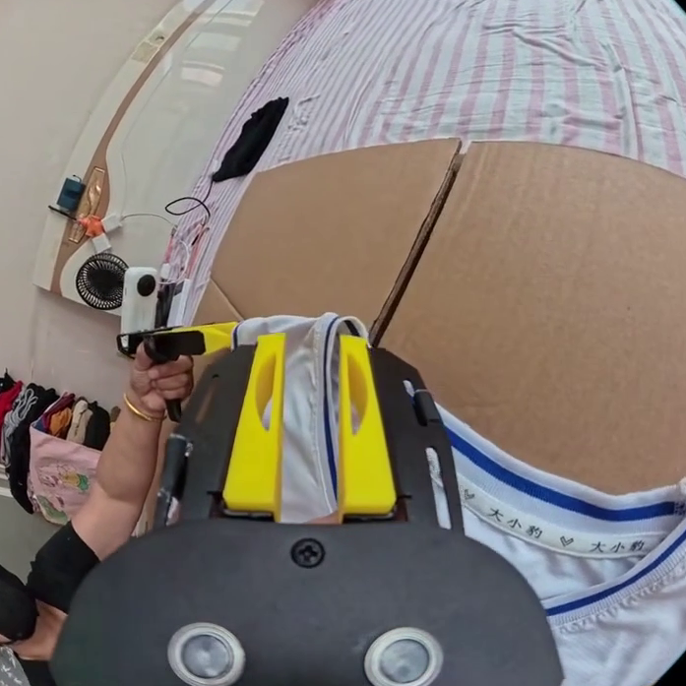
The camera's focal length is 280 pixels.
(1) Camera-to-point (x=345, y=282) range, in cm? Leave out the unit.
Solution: 22.0
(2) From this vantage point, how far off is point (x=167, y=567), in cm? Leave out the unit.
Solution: 3.5
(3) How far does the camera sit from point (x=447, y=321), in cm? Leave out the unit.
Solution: 15.7
